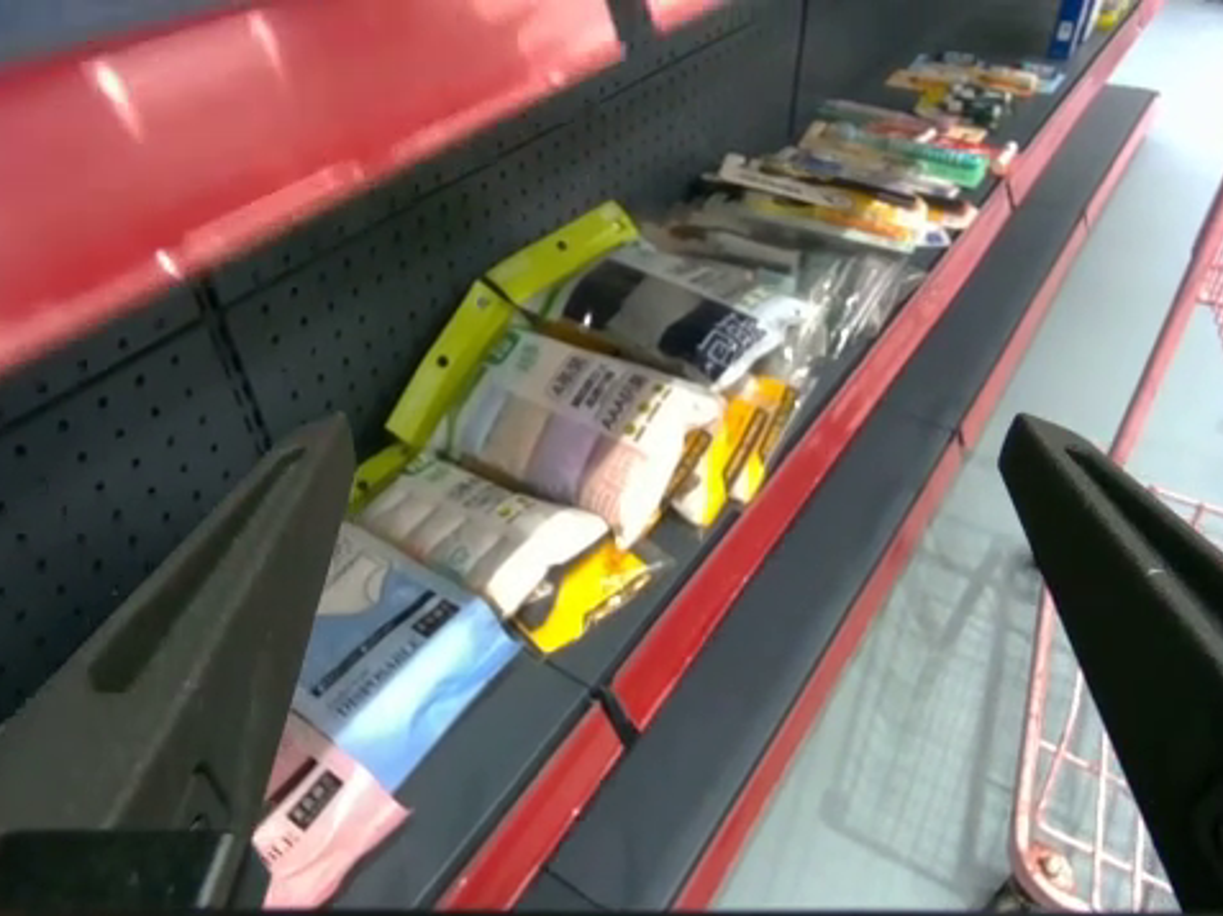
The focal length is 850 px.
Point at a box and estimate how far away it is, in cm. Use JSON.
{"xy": [411, 645], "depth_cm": 50.2}
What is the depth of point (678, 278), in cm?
68.7
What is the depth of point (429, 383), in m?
0.695
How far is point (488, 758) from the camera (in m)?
0.498
